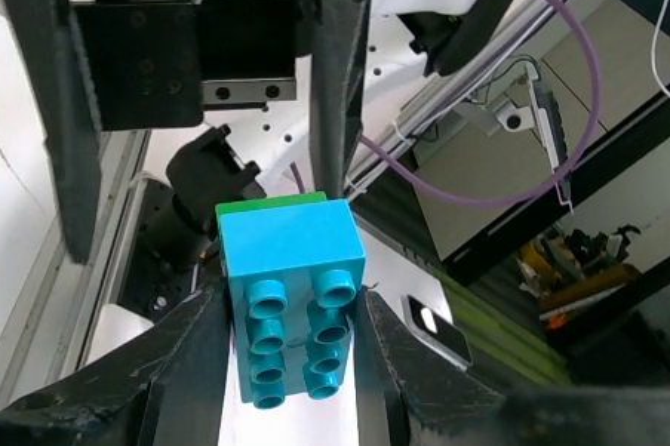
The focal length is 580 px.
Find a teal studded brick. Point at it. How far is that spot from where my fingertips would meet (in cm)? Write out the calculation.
Where the fingertips would meet: pixel (290, 300), depth: about 14.9 cm
Teal studded brick: pixel (289, 304), depth: about 14.1 cm
Ahead = object depth - fingertip depth = 14.1 - 14.9 = -0.8 cm
Right of the fingertips: about 0.0 cm
Down from the fingertips: about 0.0 cm
Total distance = sqrt(ahead^2 + right^2 + down^2) = sqrt((-0.8)^2 + 0.0^2 + 0.0^2) = 0.8 cm
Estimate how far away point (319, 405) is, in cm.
64.2
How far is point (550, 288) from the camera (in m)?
4.534
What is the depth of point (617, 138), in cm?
322.4
